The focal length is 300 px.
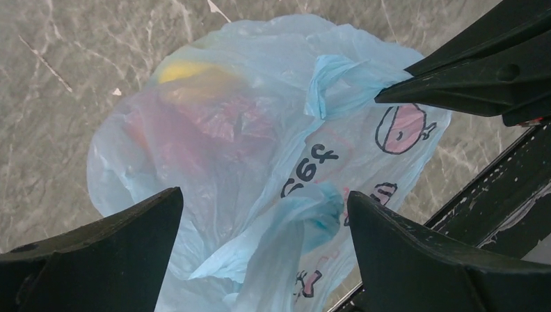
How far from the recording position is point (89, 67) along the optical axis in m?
0.418

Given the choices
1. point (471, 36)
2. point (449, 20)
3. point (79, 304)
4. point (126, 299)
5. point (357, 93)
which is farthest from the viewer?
point (449, 20)

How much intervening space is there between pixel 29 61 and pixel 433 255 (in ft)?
1.776

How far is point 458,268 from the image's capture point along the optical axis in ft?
0.196

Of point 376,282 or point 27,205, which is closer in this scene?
point 376,282

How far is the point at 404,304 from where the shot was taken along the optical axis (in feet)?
0.272

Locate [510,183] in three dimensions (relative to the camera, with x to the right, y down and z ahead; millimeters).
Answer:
(322, 38, 405)

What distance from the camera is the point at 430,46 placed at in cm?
40.2

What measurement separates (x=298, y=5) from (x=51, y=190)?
1.432ft

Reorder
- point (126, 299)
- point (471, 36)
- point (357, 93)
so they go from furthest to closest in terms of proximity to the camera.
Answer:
point (357, 93), point (471, 36), point (126, 299)

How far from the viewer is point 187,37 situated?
41.1 centimetres

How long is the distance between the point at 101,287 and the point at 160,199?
4.7 centimetres

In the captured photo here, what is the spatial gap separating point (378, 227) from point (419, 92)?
4.56 inches

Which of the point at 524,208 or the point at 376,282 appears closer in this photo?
the point at 376,282

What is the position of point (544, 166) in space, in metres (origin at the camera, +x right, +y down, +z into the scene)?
(0.365, 0.015, 0.402)

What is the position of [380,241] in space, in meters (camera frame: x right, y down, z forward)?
(0.036, 0.029, 0.102)

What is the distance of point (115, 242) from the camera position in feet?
0.290

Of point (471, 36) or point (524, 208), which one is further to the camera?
point (524, 208)

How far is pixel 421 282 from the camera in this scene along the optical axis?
0.074 meters

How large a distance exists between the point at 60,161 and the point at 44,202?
0.065m

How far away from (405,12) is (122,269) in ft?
1.453

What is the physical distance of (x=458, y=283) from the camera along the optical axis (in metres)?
0.059

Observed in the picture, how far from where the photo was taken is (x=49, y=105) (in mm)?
423
